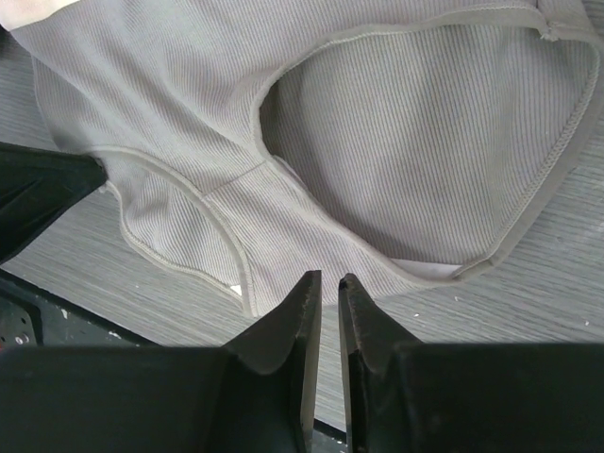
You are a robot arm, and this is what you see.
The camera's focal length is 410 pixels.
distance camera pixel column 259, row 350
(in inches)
3.1 inches from the camera.
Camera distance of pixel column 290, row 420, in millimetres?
Pixel column 290, row 420 sits about 69 millimetres away.
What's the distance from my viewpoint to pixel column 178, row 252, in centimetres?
Close to 26.0 centimetres.
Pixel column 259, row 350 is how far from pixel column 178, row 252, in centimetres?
About 19.4 centimetres apart.
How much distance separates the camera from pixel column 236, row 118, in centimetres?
Close to 20.2 centimetres.
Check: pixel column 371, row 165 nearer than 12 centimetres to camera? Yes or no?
No.
